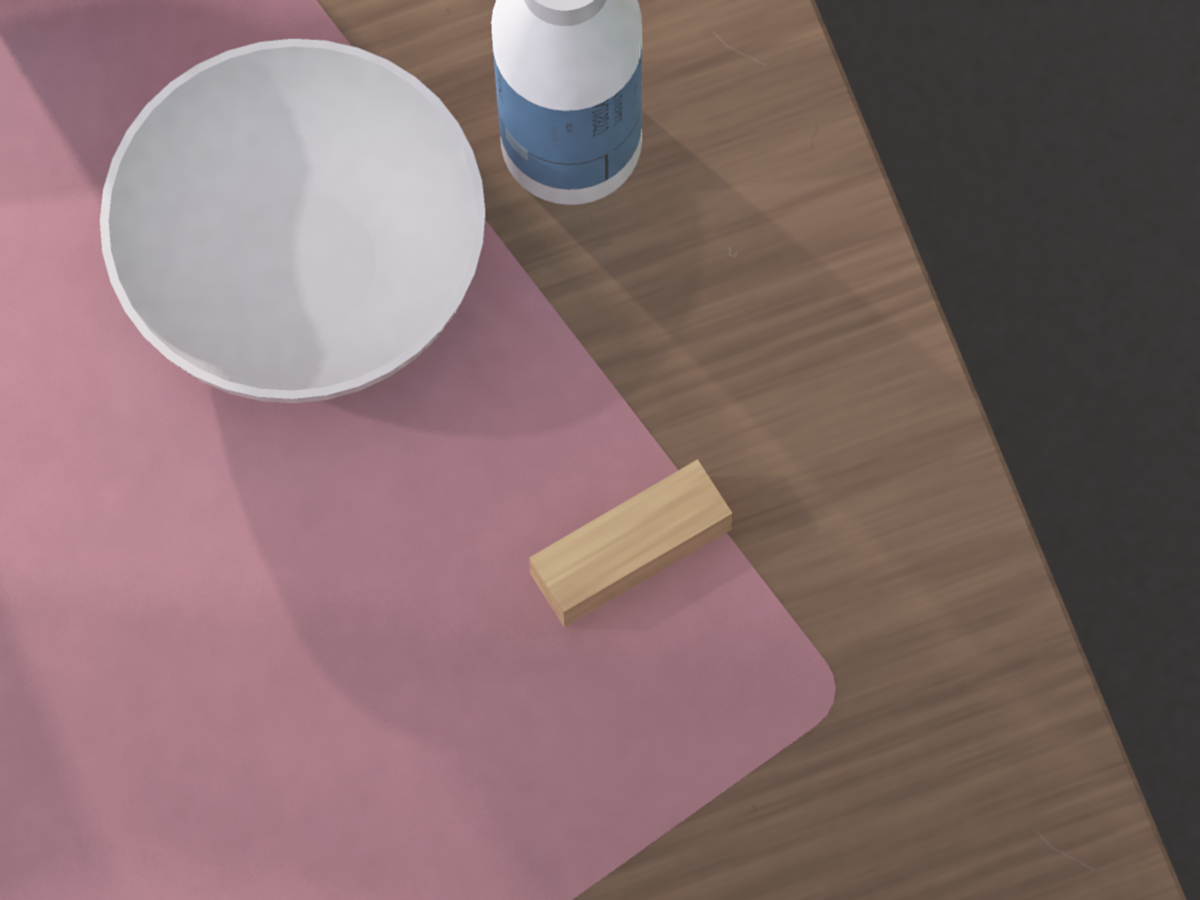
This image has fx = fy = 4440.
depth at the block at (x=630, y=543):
5.1 ft
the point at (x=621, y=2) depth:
4.9 ft
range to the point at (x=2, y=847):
5.1 ft
